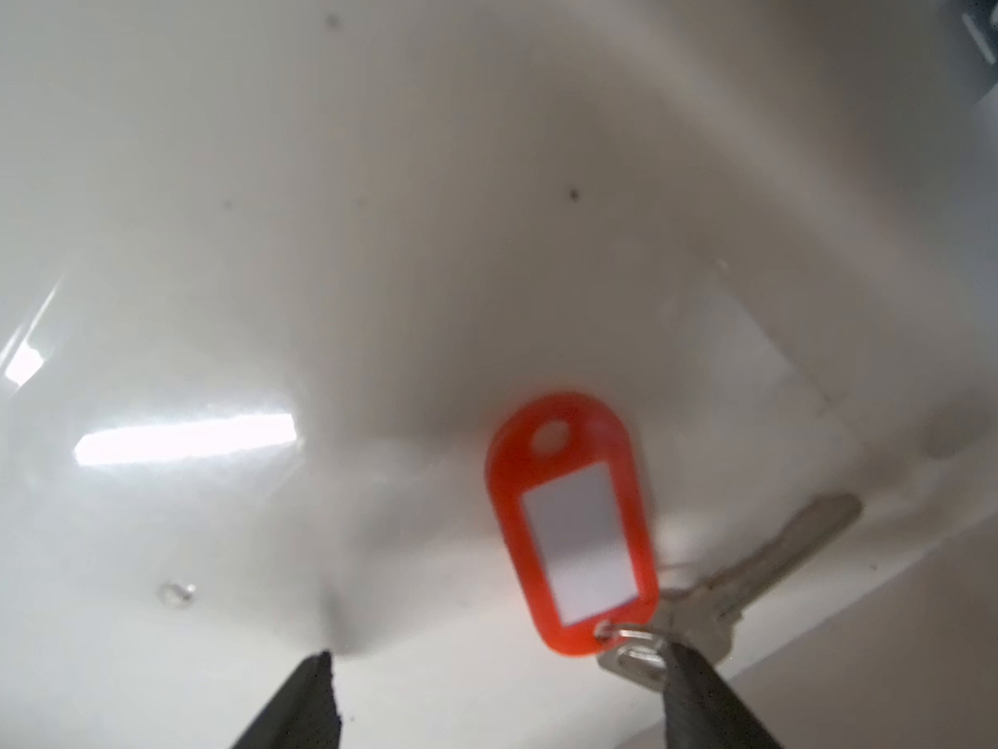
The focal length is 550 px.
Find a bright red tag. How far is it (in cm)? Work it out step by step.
Location: (562, 455)
Endpoints: (537, 399), (611, 620)
Span in pixels = √((611 - 537)² + (620 - 399)²) = 233 px
Real span ≈ 4.6 cm
Distance from the camera = focal length · real span / span in pixels = 550 · 4.6 / 233 = 10.9 cm
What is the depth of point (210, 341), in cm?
8.0
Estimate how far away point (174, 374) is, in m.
0.081
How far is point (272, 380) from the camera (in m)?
0.082
